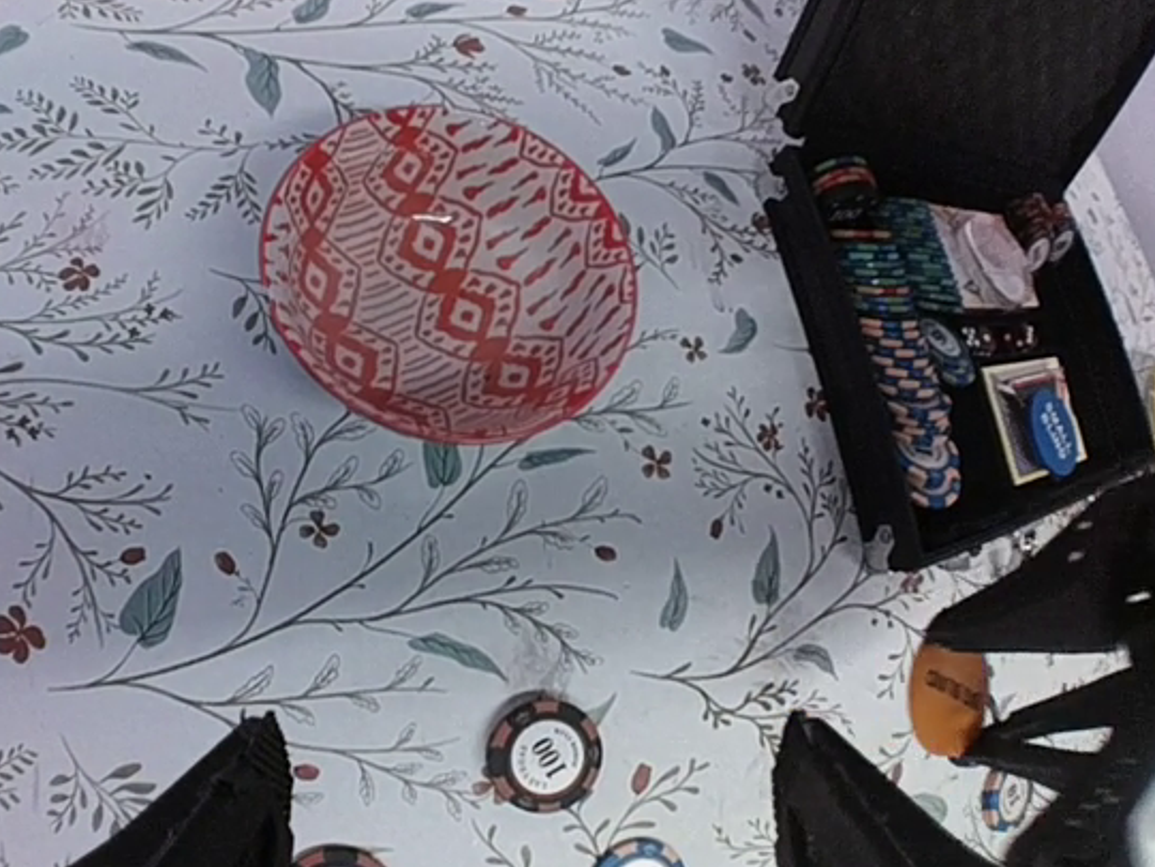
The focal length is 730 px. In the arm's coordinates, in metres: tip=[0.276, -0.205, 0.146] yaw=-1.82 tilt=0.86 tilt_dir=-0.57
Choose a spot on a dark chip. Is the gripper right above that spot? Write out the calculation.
Dark chip: pixel (542, 754)
Going straight down, the gripper lands at: (384, 696)
Error right in the image ~ 0.052 m
Error up in the image ~ -0.020 m
Image right, in the arm's axes = (cos(yaw), sin(yaw)) = (cos(-1.82), sin(-1.82)) = (-0.247, -0.969)
Image up, in the arm's axes = (-sin(yaw), cos(yaw)) = (0.969, -0.247)
Move = error right * image right + error up * image up = 0.052 * (-0.247, -0.969) + (-0.020) * (0.969, -0.247) = (-0.032, -0.045) m
Target = tip + move = (0.276, -0.205) + (-0.032, -0.045) = (0.244, -0.250) m
Length of the move = sqrt((-0.032)**2 + (-0.045)**2) = 0.055 m
Lined up (within 0.02 m)? 0.055 >= 0.02, so no
